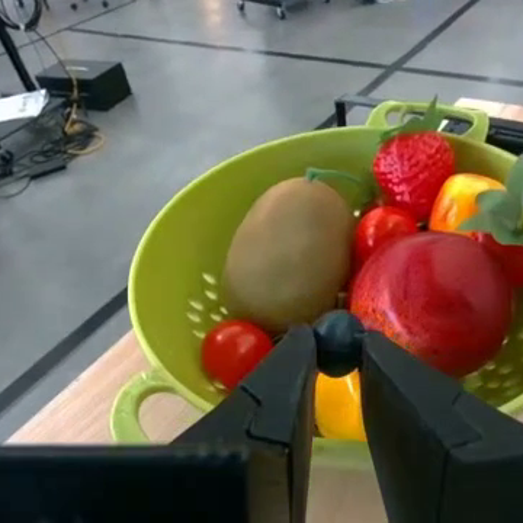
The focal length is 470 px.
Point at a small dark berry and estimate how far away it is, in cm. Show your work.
Position in the image: (337, 337)
Endpoints: (339, 310), (339, 376)
Size in the image = 376 − 310 = 66 px
True size ≈ 1.5 cm
Depth = focal length × true size / size in the image = 470 × 1.5 / 66 = 10.7 cm
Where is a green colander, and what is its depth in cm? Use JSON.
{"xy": [173, 247], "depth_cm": 18.1}
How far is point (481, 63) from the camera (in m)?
2.82
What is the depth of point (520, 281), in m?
0.15
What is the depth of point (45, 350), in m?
1.63
